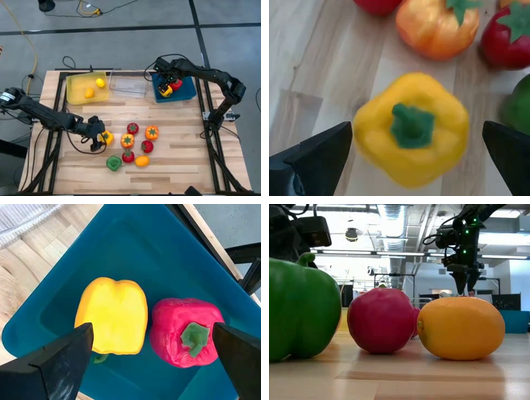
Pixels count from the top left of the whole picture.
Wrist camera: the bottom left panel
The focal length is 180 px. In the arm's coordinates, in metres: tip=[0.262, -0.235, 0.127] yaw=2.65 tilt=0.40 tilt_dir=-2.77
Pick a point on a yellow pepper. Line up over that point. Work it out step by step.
Yellow pepper: pixel (111, 315)
Where the gripper would land: (132, 317)
Offset right in the picture ≈ -0.018 m
Offset up in the picture ≈ 0.003 m
Picture right, in the arm's axes = (cos(yaw), sin(yaw)) = (cos(2.65), sin(2.65)) = (-0.882, 0.472)
Picture up, in the arm's axes = (-sin(yaw), cos(yaw)) = (-0.472, -0.882)
Move = offset right · picture right + offset up · picture up = -0.018 · (-0.882, 0.472) + 0.003 · (-0.472, -0.882) = (0.014, -0.011) m
Target = tip + move = (0.262, -0.235) + (0.014, -0.011) = (0.276, -0.246) m
Length of the move = √(0.014² + (-0.011)²) = 0.018 m
Lined up to begin with (within 0.02 m)? 0.018 < 0.02, so yes
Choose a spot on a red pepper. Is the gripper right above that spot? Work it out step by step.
Red pepper: pixel (184, 333)
Where the gripper would land: (132, 317)
Offset right in the picture ≈ 0.054 m
Offset up in the picture ≈ -0.019 m
Picture right, in the arm's axes = (cos(yaw), sin(yaw)) = (cos(2.65), sin(2.65)) = (-0.882, 0.472)
Picture up, in the arm's axes = (-sin(yaw), cos(yaw)) = (-0.472, -0.882)
Move = offset right · picture right + offset up · picture up = 0.054 · (-0.882, 0.472) + (-0.019) · (-0.472, -0.882) = (-0.039, 0.042) m
Target = tip + move = (0.262, -0.235) + (-0.039, 0.042) = (0.223, -0.193) m
Length of the move = √((-0.039)² + 0.042²) = 0.057 m
Lined up (within 0.02 m)? 0.057 ≥ 0.02, so no
